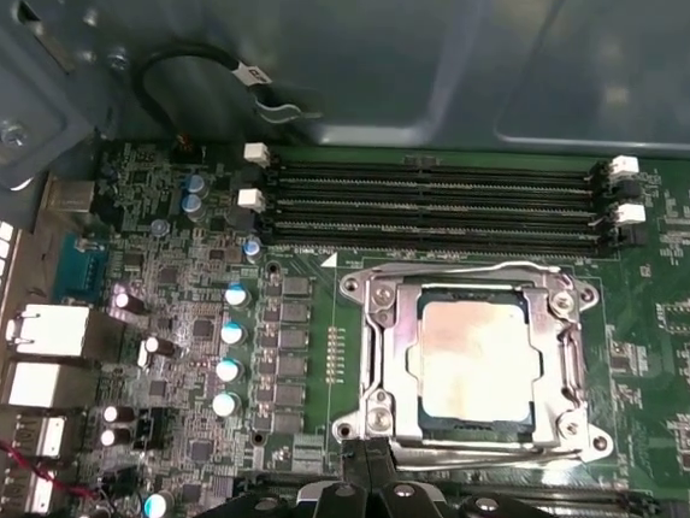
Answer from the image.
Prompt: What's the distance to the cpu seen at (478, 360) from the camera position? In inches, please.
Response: About 6.9 inches

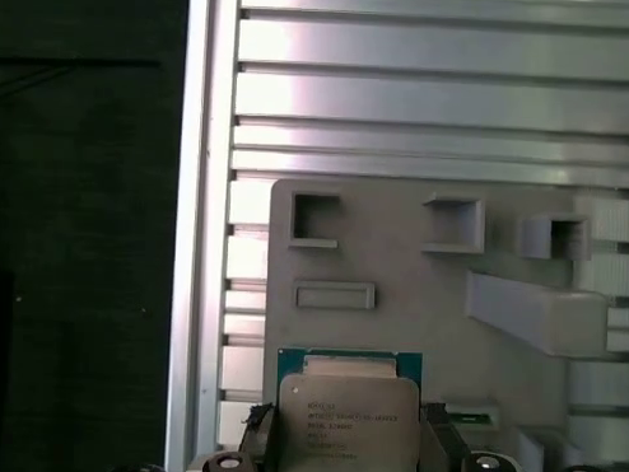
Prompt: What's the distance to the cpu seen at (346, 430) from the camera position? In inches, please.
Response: About 6.0 inches

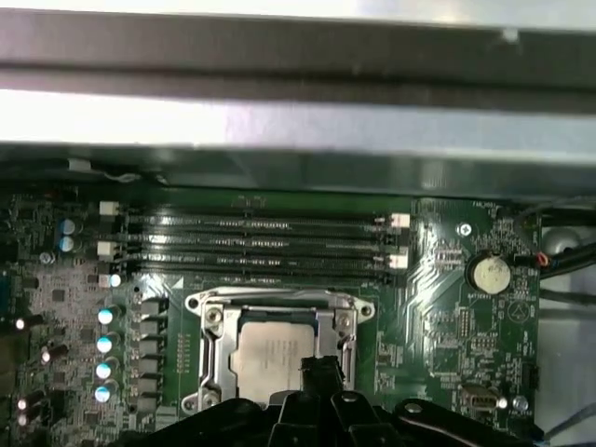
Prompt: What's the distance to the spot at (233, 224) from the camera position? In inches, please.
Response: About 7.9 inches

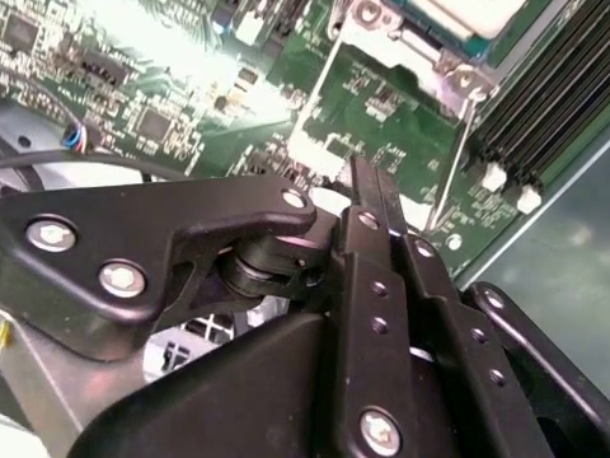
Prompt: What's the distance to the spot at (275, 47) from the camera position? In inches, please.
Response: About 7.0 inches

